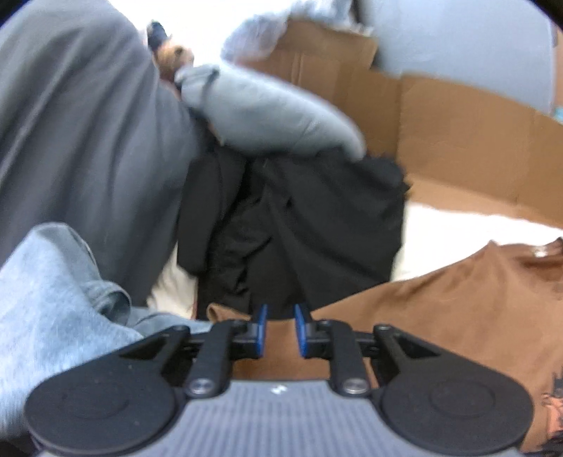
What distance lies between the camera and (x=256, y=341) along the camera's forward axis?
3.74 inches

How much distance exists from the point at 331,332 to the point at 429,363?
1.57 inches

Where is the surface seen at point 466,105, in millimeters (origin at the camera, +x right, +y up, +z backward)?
(335, 253, -319)

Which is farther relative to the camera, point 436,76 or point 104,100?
point 436,76

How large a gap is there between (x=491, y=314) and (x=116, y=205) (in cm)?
39.0

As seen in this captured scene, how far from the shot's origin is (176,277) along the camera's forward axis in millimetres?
261

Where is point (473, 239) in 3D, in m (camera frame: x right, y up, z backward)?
(0.269, 0.011, -0.285)

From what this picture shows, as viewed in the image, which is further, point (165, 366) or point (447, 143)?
point (447, 143)

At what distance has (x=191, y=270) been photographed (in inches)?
9.36

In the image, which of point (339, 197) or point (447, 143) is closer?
point (339, 197)

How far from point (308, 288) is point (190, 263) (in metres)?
0.113

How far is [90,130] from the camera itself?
178 mm

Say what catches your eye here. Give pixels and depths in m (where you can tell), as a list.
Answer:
- pale blue-grey wall (457, 42)
- small brown stuffed toy (172, 56): 0.280 m

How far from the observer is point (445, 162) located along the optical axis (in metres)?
0.412

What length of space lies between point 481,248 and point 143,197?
1.334ft

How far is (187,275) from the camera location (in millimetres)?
253

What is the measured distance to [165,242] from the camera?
10.13 inches

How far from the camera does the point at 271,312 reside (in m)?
0.226
